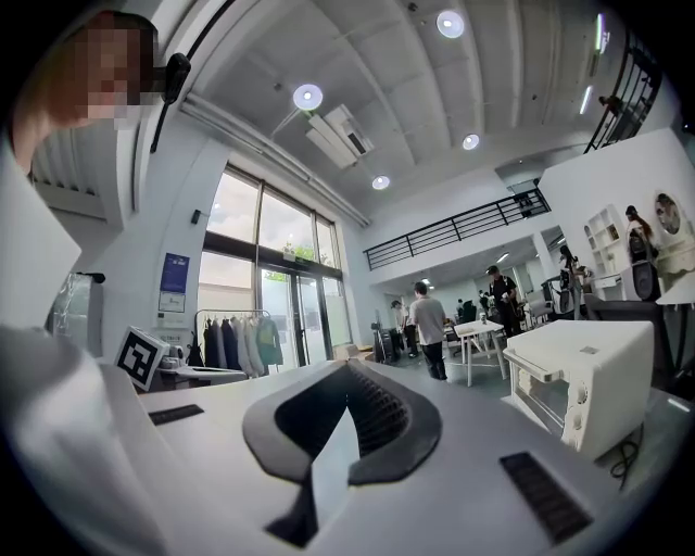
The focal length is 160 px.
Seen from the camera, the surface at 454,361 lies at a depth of 2.65 metres.
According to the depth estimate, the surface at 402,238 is 4.70 metres from the camera.
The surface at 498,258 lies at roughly 3.87 metres from the camera.
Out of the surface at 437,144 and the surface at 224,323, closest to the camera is the surface at 224,323.
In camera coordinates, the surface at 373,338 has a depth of 4.22 metres.
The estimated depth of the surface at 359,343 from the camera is 3.80 metres.
